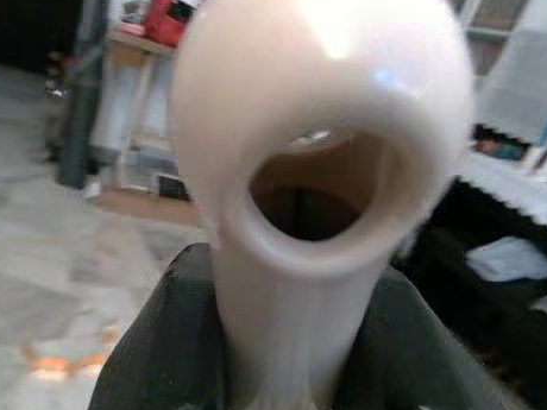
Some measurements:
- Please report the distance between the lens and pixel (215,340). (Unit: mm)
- 64mm.
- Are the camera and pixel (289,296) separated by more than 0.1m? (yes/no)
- No.
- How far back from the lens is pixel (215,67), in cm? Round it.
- 6cm.
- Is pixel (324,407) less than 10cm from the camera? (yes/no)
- Yes.
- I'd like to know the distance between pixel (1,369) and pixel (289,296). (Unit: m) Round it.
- 1.20m.
